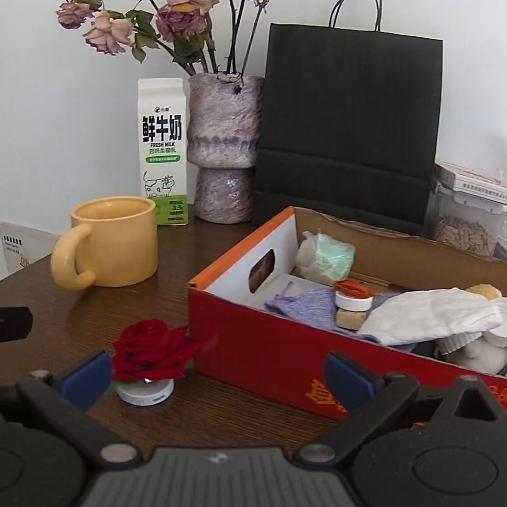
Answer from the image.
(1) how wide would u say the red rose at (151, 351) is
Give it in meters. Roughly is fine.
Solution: 0.06 metres
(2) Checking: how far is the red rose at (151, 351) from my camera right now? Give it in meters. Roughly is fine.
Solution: 0.20 metres
